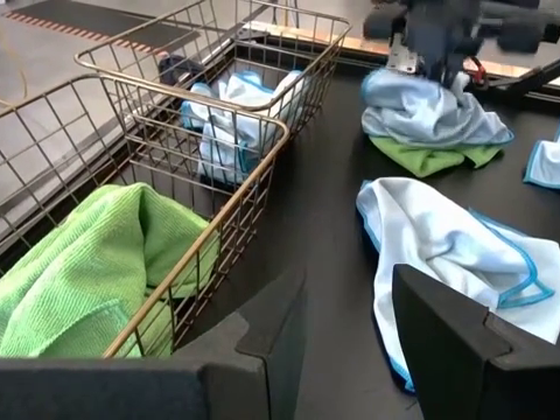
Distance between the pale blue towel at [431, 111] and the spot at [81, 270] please ~16.0 inches.
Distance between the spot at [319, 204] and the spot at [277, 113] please ~4.3 inches.
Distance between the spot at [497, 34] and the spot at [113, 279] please ~16.1 inches.
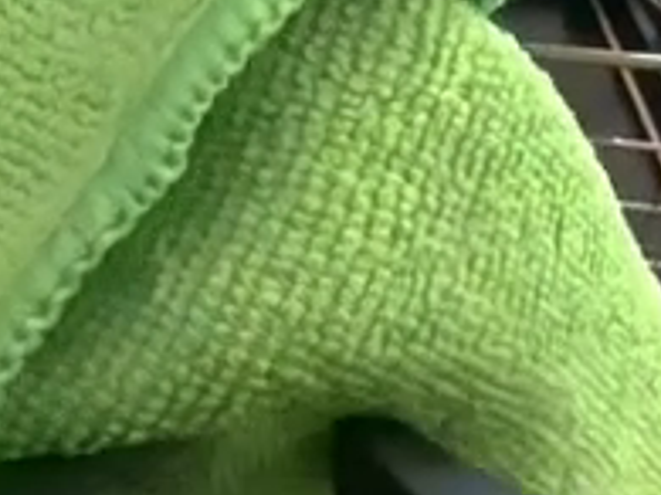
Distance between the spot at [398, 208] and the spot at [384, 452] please ~0.8 inches.
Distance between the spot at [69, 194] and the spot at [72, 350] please ~0.5 inches.
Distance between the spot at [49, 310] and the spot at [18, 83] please ~0.8 inches.
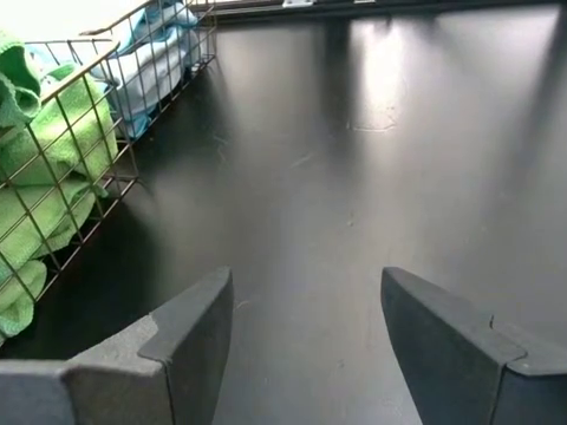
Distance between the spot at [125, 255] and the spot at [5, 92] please ~5.6 inches.
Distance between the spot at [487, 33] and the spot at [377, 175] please ~13.1 inches.
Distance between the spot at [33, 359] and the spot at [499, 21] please ~25.6 inches.
